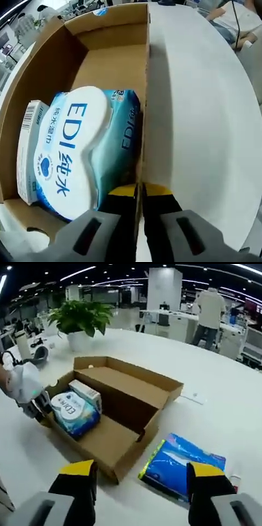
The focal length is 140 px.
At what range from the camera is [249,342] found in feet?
5.45

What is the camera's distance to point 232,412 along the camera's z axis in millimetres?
393

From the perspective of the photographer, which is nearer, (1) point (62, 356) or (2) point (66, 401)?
(2) point (66, 401)

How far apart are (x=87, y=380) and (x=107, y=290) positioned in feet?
21.92

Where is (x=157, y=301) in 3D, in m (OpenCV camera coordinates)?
(0.985, -3.648, 4.677)

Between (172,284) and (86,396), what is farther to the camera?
(172,284)

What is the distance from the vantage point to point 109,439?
0.33 metres

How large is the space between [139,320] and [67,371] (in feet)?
15.56

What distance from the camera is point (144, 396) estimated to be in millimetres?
333

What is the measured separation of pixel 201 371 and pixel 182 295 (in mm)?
5934

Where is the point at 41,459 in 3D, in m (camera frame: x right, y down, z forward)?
(-0.220, 0.152, 0.272)

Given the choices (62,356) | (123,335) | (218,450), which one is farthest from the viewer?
(123,335)

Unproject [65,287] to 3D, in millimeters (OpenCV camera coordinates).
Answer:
(-2928, -4702, 4516)

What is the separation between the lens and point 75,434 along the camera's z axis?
1.002 feet

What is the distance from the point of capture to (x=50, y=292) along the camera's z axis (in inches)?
169.65

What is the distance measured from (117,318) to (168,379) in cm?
537.6

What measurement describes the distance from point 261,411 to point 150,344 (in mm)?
726

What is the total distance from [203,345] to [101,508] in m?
2.96

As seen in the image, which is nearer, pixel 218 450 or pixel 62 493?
pixel 62 493

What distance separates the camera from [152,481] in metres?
0.24

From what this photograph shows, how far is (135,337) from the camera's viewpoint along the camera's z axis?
39.03 inches

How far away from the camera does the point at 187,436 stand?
0.33m

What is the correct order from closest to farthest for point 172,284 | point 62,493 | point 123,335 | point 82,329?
point 62,493 < point 82,329 < point 123,335 < point 172,284
